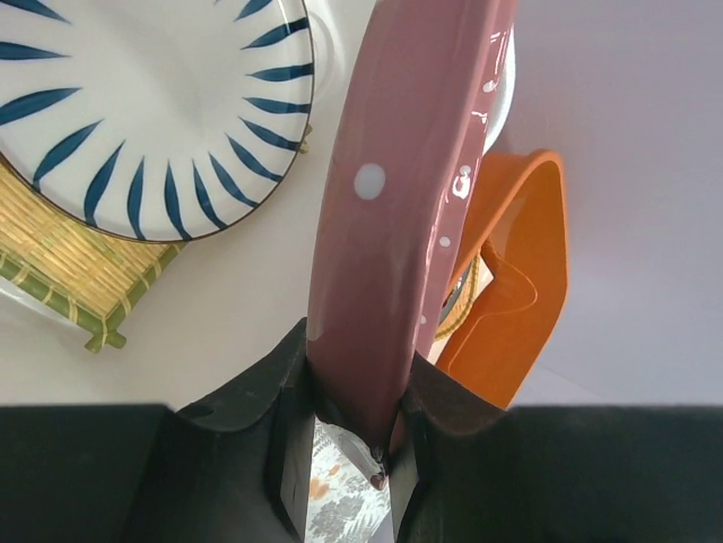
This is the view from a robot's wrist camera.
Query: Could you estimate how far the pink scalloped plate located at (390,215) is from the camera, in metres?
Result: 0.089 m
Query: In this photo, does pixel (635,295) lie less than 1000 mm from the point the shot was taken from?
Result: Yes
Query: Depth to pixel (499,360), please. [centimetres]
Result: 67.4 cm
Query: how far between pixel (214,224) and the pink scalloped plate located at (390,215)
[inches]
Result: 9.1 in
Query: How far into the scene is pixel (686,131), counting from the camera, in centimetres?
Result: 38.2 cm
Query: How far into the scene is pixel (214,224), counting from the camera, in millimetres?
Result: 295 mm
